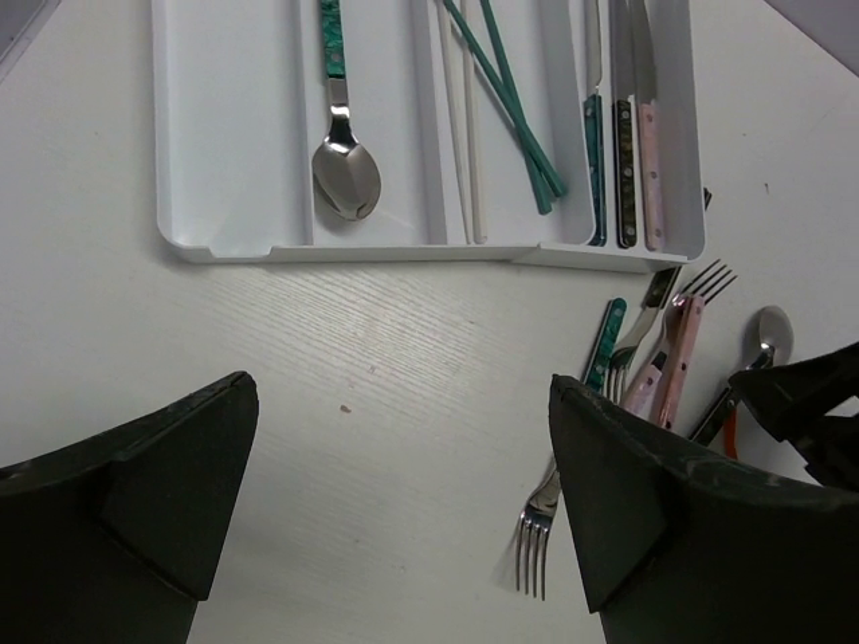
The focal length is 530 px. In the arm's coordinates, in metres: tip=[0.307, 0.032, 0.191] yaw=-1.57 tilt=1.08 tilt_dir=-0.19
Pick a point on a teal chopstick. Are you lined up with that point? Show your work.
Teal chopstick: at (529, 140)
Going straight down, the gripper lands at: (311, 399)
Gap right in the image: about 0.141 m
Gap up in the image: about 0.182 m
Image right, in the arm's axes = (cos(yaw), sin(yaw)) = (cos(-1.57), sin(-1.57)) = (0.001, -1.000)
Image up, in the arm's axes = (-sin(yaw), cos(yaw)) = (1.000, 0.001)
Move = gap right * image right + gap up * image up = 0.141 * (0.001, -1.000) + 0.182 * (1.000, 0.001) = (0.182, -0.141) m
Target = tip + move = (0.307, 0.032) + (0.182, -0.141) = (0.489, -0.109) m
Length of the move = sqrt(0.182^2 + (-0.141)^2) = 0.230 m
Lined up (within 0.02 m)? 0.230 >= 0.02, so no
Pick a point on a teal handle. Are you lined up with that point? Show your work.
Teal handle: at (332, 27)
Going straight down, the gripper lands at: (311, 399)
Gap right in the image: about 0.000 m
Gap up in the image: about 0.235 m
Image right, in the arm's axes = (cos(yaw), sin(yaw)) = (cos(-1.57), sin(-1.57)) = (0.001, -1.000)
Image up, in the arm's axes = (-sin(yaw), cos(yaw)) = (1.000, 0.001)
Move = gap right * image right + gap up * image up = 0.000 * (0.001, -1.000) + 0.235 * (1.000, 0.001) = (0.235, 0.000) m
Target = tip + move = (0.307, 0.032) + (0.235, 0.000) = (0.542, 0.032) m
Length of the move = sqrt(0.235^2 + 0.000^2) = 0.235 m
Lined up (within 0.02 m)? 0.235 >= 0.02, so no
